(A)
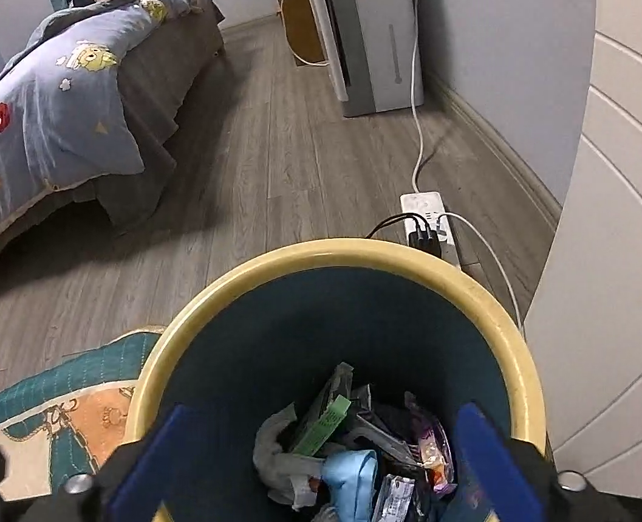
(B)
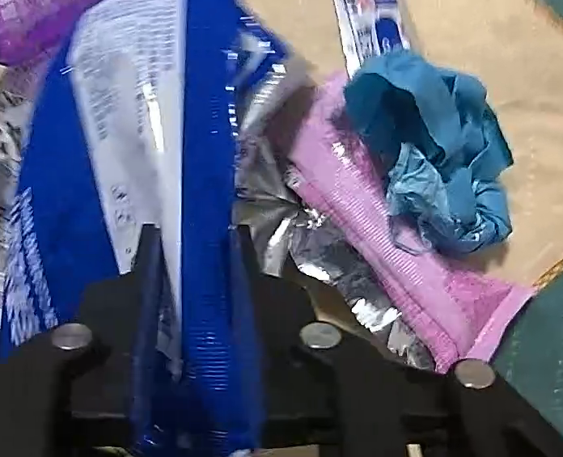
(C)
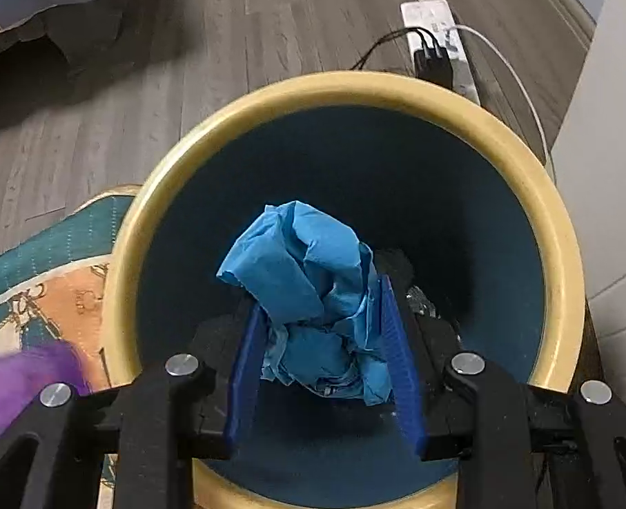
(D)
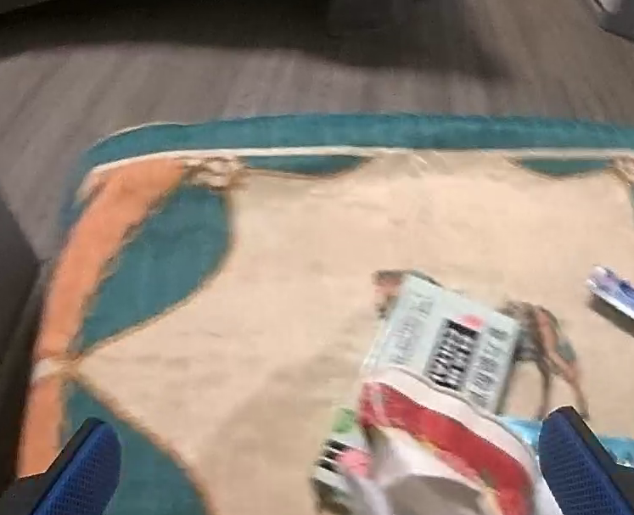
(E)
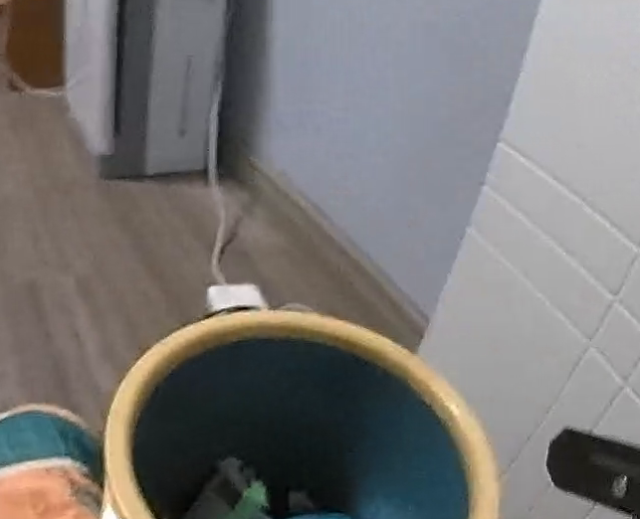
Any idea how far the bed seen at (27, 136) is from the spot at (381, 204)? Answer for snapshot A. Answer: Close to 32 in.
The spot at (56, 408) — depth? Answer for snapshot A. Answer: Around 10 in.
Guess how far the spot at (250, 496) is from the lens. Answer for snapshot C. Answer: The camera is 7 in from the spot at (250, 496).
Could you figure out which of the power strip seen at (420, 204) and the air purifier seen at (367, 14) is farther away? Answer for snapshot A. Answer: The air purifier is deeper.
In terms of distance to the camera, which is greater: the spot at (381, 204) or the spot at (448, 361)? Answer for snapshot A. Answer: The spot at (381, 204), it's more distant.
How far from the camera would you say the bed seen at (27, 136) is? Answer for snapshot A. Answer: Around 25 in.
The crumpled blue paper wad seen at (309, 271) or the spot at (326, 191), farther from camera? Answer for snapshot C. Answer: The spot at (326, 191) is more distant.
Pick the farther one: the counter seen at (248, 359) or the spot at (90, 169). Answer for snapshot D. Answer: The spot at (90, 169) is more distant.
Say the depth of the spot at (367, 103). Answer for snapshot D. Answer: I'd estimate 32 in.
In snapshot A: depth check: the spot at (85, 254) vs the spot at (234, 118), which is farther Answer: I'd go with the spot at (234, 118).
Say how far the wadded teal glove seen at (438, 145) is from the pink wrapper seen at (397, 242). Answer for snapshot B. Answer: They're about 1 in apart.
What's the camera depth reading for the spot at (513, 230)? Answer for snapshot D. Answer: 13 in.
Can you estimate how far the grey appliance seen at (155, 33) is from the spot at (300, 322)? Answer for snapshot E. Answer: That's roughly 32 in.
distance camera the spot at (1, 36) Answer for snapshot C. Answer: Its depth is about 24 in.
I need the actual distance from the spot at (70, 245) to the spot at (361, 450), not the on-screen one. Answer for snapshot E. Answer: The distance is about 26 in.
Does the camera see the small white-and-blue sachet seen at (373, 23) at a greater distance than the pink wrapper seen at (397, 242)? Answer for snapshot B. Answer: Yes
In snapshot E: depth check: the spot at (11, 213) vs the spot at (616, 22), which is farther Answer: The spot at (11, 213) is further.
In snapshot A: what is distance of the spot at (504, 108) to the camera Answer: Maybe 25 in.
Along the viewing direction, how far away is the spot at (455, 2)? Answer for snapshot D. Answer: About 43 in from the camera.
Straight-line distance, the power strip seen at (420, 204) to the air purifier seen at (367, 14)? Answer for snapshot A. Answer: Around 21 in, point to point.
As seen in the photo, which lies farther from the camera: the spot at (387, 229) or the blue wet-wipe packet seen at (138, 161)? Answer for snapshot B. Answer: That would be the spot at (387, 229).
